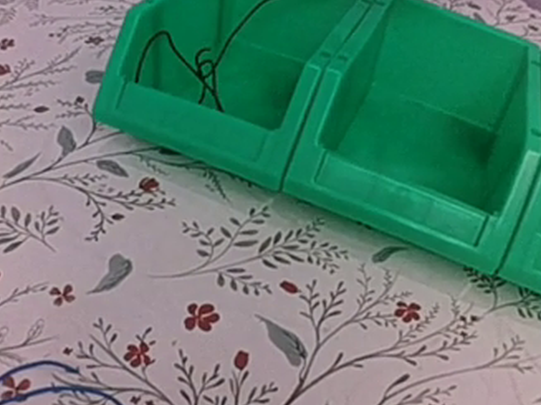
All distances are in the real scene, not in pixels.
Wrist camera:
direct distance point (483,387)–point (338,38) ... 205 millimeters.
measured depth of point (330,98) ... 283 millimeters.
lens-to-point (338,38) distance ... 311 millimeters.
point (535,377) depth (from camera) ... 260 millimeters.
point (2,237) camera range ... 277 millimeters.
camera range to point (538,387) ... 255 millimeters.
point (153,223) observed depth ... 300 millimeters.
